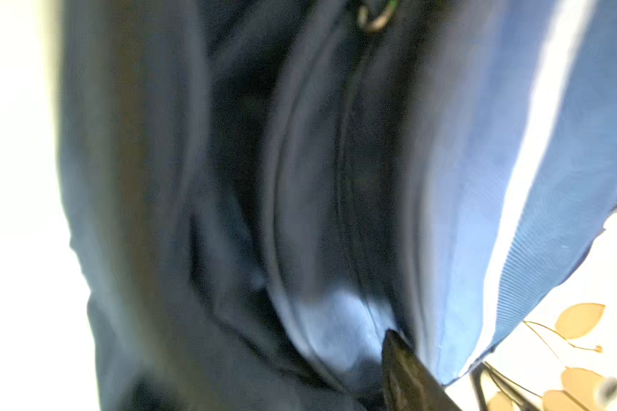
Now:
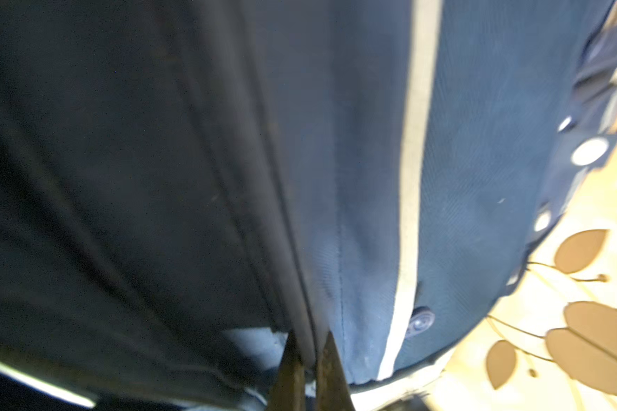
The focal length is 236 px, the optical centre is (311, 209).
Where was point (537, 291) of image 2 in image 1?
[537, 351]
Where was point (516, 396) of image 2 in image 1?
out of view
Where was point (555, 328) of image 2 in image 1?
[552, 389]
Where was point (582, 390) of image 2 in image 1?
out of view
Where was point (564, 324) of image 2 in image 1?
[561, 387]
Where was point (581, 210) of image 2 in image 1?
[583, 283]
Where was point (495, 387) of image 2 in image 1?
out of view
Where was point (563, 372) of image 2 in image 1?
out of view
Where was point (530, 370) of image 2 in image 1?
out of view
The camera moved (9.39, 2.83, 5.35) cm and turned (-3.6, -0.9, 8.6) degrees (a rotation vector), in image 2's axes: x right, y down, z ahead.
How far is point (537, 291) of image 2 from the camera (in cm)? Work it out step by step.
Same point in image 1: (537, 351)
Lens distortion: small, but non-square pixels can throw off triangulation
Depth by eye ≈ 53.0 cm
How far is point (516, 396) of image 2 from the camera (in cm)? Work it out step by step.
Same point in image 1: out of view, so can't triangulate
Depth by eye ≈ 52.2 cm
